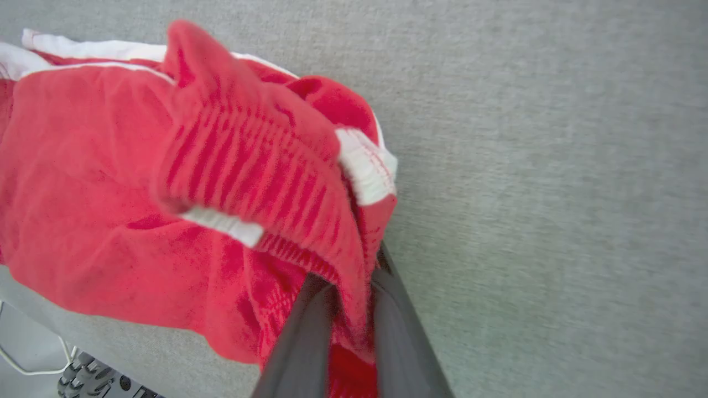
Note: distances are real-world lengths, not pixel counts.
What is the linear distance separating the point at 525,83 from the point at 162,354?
0.245 metres

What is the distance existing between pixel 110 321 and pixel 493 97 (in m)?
0.258

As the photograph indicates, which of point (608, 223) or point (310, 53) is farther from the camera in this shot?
point (310, 53)

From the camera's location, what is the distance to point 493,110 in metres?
0.110

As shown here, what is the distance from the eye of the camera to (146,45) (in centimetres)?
15.2

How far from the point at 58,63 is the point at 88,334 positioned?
183 millimetres

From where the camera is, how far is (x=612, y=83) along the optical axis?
0.102 m

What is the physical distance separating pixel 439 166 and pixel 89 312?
22.1 cm

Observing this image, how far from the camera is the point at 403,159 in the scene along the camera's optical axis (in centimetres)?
11.7

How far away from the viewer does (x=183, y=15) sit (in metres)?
0.148

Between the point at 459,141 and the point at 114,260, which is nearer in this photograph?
the point at 459,141

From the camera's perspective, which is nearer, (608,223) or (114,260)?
(608,223)

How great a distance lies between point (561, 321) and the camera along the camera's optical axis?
0.103m

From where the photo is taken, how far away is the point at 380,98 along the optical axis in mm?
120

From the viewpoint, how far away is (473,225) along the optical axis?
4.34 inches

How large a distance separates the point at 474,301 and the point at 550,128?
2.95 inches

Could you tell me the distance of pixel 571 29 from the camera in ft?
0.350

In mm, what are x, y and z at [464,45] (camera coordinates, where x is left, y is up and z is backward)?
(-48, 65, -115)

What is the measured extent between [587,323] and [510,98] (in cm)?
9.3

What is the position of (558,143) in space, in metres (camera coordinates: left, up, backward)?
(-0.081, 0.021, -0.104)

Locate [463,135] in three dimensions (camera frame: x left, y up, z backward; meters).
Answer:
(-0.046, 0.025, -0.112)
